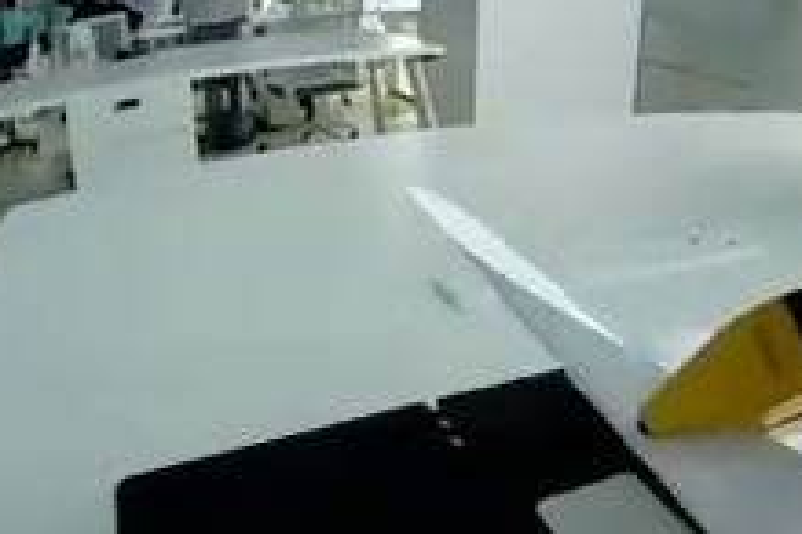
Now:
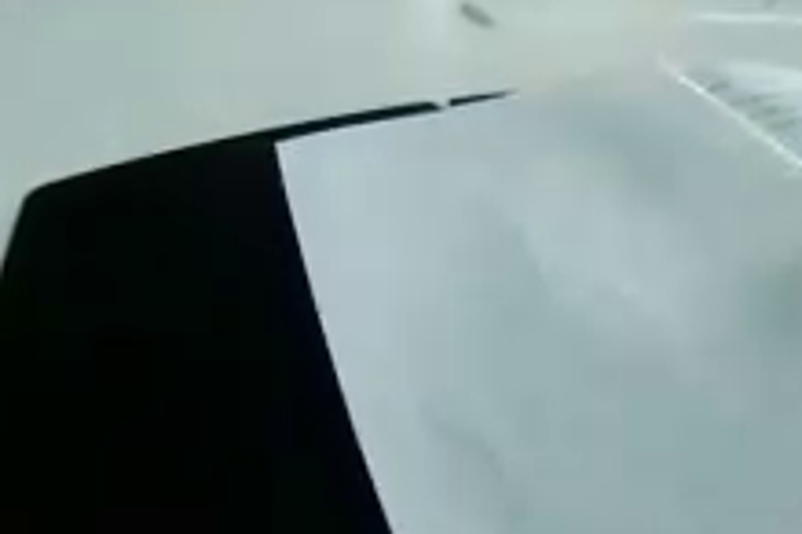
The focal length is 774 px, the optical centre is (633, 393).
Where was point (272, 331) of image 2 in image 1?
out of view
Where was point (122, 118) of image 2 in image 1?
[175, 410]
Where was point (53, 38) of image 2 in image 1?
[84, 301]
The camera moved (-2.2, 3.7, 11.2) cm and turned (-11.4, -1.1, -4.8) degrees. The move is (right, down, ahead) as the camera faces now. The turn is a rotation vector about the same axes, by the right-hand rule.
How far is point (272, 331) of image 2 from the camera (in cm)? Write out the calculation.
Same point in image 1: out of view, so can't triangulate
Depth by eye ~ 19.3 cm
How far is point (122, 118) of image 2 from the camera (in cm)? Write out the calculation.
Same point in image 1: (175, 410)
Lens distortion: too large to triangulate
Depth by eye ~ 29.1 cm
